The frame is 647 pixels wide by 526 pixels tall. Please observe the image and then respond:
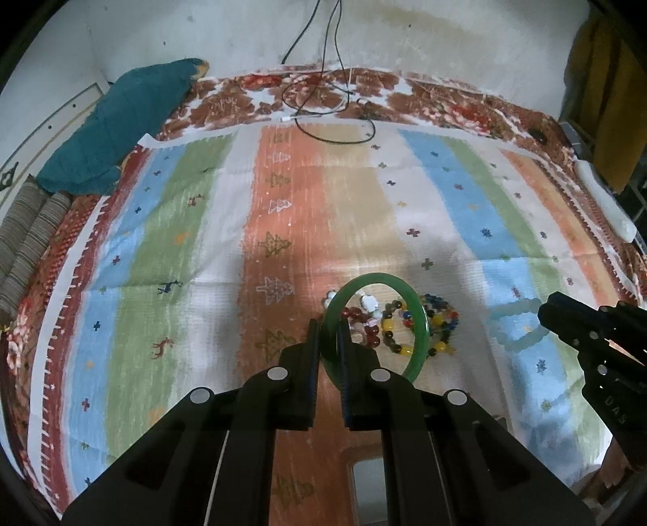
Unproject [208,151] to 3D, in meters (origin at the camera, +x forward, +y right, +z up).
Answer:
(0.440, -0.251, 0.244)

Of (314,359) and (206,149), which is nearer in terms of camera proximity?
(314,359)

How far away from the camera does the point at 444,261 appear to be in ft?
1.005

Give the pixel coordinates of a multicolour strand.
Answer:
(438,319)

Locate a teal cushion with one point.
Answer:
(121, 121)

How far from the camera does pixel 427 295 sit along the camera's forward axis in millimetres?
278

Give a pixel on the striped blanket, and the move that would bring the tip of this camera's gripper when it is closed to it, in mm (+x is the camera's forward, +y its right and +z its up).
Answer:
(444, 169), offset (307, 237, 232)

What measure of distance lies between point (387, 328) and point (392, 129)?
48.0 cm

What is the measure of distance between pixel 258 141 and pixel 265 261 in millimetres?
304

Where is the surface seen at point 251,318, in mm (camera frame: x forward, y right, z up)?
(254, -82, -55)

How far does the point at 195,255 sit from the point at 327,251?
17.4 centimetres

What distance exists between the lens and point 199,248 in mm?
302

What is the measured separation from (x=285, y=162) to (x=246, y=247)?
0.196m

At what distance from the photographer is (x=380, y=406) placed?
0.066 meters

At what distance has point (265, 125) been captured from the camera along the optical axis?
492 mm

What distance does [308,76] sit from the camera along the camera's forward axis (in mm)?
632

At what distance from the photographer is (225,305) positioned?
0.259 meters

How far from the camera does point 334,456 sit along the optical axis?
179 mm

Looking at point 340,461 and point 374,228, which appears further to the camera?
point 374,228

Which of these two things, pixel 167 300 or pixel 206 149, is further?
pixel 206 149
